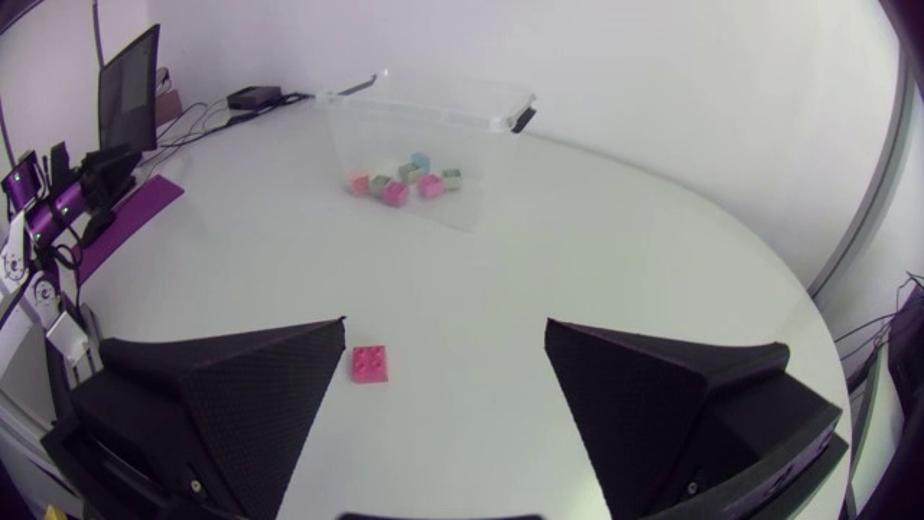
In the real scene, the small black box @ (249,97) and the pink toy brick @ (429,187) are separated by 933 millimeters, point to point.
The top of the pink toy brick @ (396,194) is 43 millimeters above the table.
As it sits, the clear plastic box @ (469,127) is 181 millimeters tall.
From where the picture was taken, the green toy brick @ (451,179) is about 418 millimeters away.
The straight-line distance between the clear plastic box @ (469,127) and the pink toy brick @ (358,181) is 226 millimeters.
